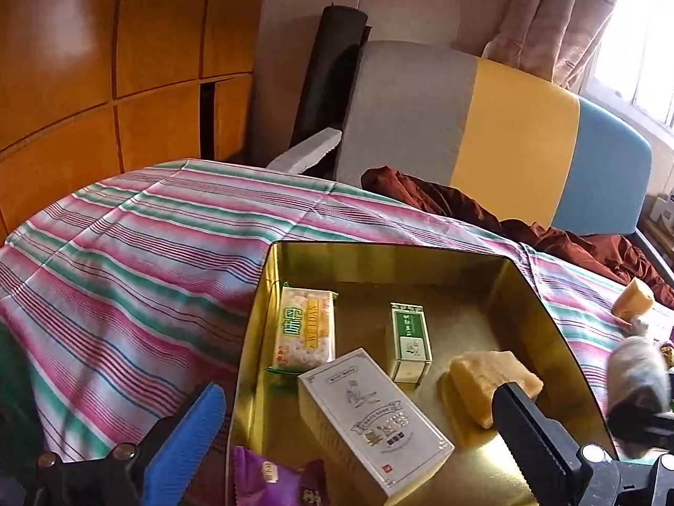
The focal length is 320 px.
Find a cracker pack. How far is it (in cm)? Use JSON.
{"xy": [306, 329], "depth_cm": 27.3}
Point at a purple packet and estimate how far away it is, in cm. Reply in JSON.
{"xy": [279, 495], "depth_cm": 14.7}
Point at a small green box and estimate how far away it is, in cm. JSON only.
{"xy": [409, 339], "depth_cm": 26.4}
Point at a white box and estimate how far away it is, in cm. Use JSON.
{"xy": [376, 425], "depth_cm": 17.4}
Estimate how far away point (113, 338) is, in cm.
23.9
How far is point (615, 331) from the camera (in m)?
0.364
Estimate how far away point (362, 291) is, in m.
0.348
